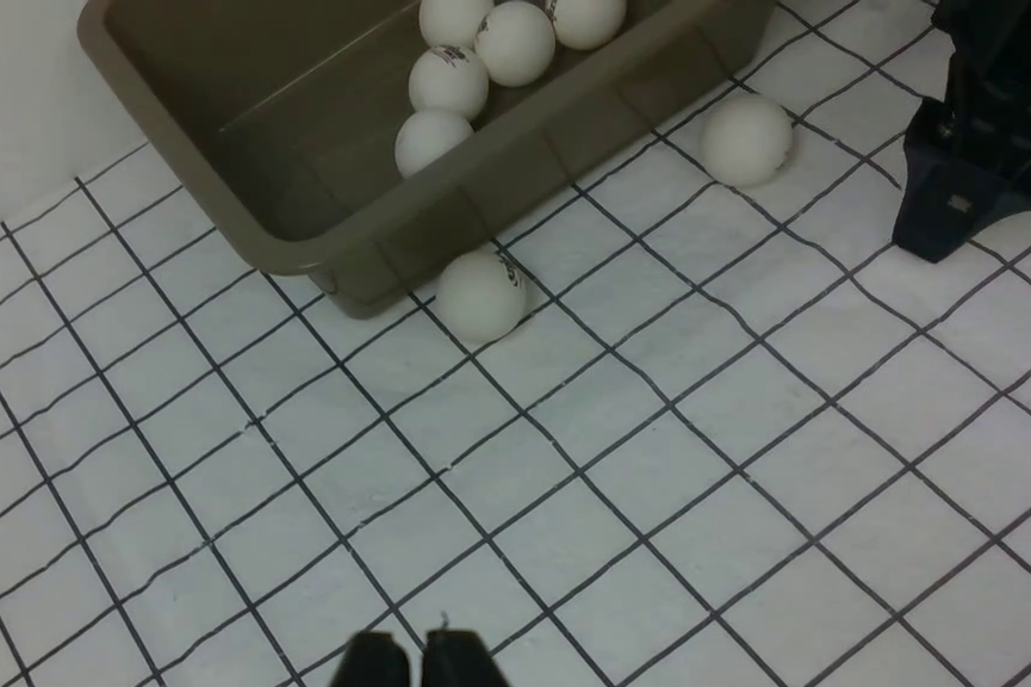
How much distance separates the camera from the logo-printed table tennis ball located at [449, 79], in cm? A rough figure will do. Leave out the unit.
51
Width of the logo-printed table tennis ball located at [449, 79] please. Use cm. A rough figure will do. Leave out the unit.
4
